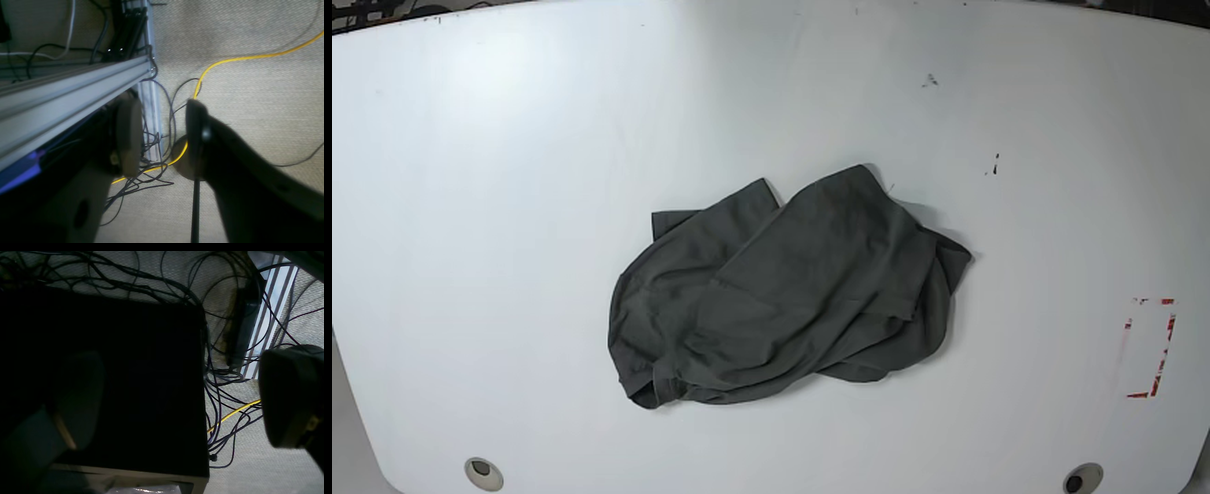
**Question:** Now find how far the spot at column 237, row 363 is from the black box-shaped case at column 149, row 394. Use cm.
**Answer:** 39.6 centimetres.

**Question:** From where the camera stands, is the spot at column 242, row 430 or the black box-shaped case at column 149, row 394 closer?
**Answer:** The black box-shaped case at column 149, row 394.

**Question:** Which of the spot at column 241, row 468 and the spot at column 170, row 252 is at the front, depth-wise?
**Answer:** The spot at column 170, row 252.

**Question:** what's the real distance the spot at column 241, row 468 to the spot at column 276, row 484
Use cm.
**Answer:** 21.8 centimetres.

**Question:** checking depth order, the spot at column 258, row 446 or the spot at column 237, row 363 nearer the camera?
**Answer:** The spot at column 237, row 363.

